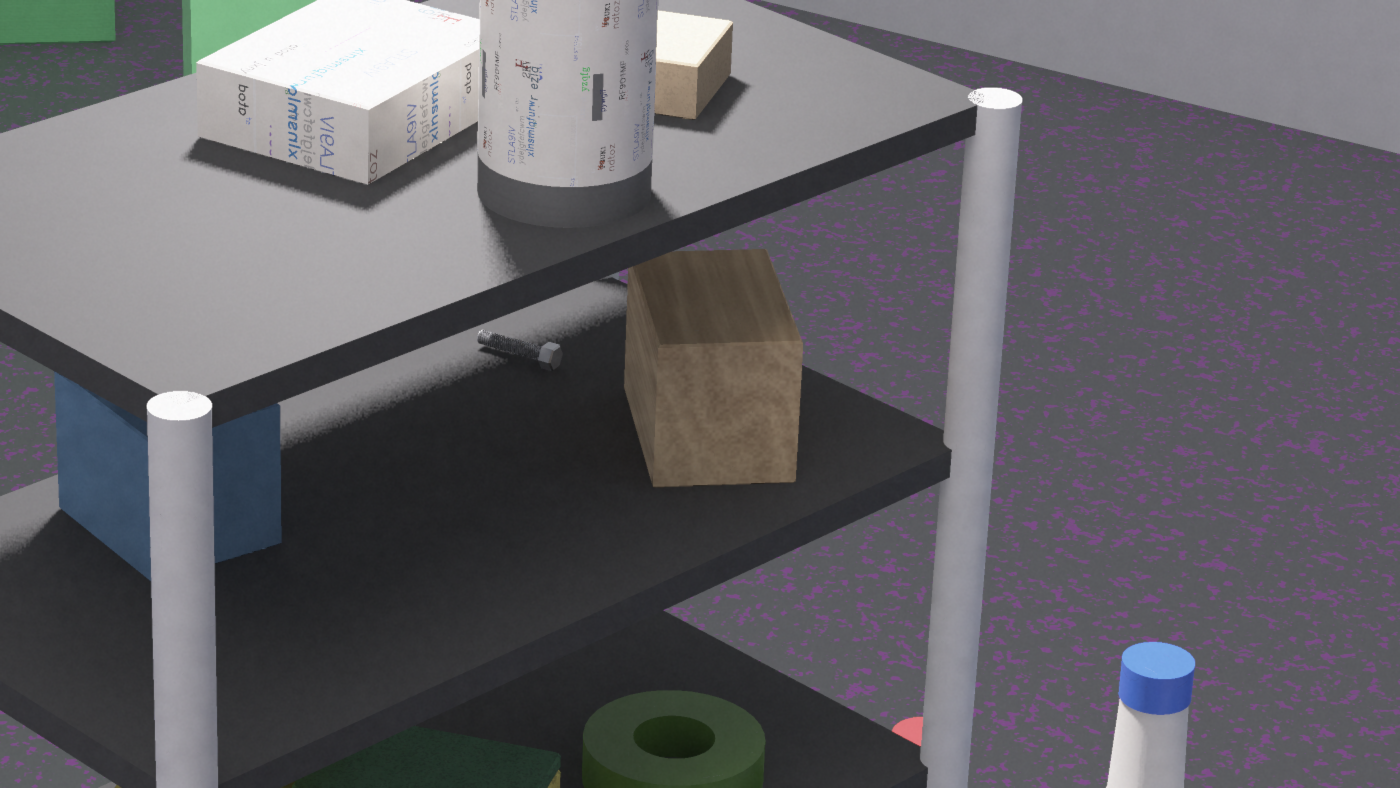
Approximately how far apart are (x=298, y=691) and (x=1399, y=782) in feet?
7.48

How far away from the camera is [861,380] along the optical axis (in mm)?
4173

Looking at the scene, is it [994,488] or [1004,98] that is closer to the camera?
[1004,98]

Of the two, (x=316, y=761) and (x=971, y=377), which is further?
(x=971, y=377)

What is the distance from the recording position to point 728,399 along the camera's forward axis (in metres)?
1.50

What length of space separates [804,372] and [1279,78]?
129.21 inches

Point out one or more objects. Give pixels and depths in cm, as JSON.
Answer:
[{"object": "box", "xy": [344, 86], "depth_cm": 140.1}]

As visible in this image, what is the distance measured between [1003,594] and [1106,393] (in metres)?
0.45

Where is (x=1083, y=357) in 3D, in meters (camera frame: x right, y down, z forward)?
(0.398, -0.038, 4.241)

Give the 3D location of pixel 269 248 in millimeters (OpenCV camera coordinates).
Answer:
(-142, -48, 1350)

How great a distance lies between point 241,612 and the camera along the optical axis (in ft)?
4.65

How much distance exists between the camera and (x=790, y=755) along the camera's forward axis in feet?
5.30

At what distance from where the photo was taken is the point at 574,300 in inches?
65.09

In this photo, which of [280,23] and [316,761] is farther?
[280,23]

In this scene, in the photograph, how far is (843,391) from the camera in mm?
1589

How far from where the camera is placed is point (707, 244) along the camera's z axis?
4.46m

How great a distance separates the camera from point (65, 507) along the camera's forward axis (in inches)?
58.05

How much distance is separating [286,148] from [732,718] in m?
0.33
